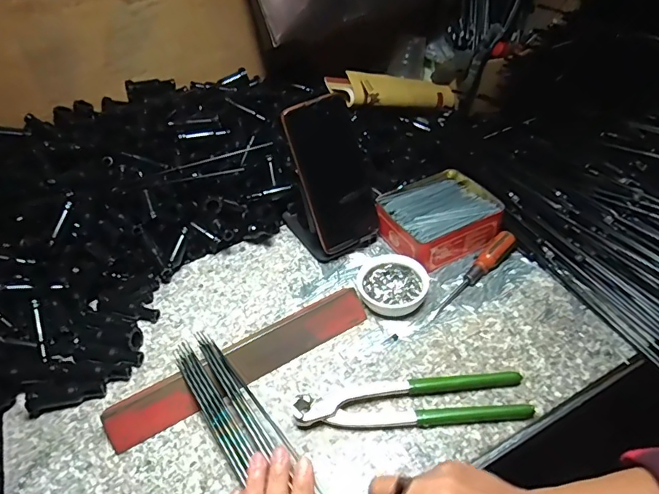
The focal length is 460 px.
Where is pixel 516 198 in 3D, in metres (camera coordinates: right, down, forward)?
(0.223, -0.058, 0.561)

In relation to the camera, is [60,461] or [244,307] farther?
[244,307]

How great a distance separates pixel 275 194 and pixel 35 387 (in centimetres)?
33.3

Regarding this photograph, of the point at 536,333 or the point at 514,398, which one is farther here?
the point at 536,333

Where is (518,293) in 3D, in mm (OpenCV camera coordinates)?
(201, 49, 499)

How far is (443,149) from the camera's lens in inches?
25.80

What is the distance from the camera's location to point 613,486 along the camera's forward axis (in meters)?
0.297

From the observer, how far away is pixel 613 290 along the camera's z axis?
48.0cm

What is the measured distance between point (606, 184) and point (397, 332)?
0.974ft

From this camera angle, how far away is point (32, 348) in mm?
450

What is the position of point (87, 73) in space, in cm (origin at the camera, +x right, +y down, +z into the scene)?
(-32.6, -23.3, 61.2)

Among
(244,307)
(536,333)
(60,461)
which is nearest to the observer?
(60,461)

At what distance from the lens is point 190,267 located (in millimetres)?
563

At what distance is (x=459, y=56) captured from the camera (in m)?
0.752

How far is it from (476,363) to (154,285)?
361 millimetres

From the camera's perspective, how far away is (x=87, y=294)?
0.508 meters

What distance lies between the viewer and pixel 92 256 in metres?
0.522

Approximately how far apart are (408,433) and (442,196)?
292mm

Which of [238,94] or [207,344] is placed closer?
[207,344]

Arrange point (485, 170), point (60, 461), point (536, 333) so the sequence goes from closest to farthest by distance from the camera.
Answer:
point (60, 461) → point (536, 333) → point (485, 170)

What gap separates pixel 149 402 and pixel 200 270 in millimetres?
186

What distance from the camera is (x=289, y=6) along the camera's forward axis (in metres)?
0.595

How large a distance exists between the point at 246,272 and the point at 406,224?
7.70 inches
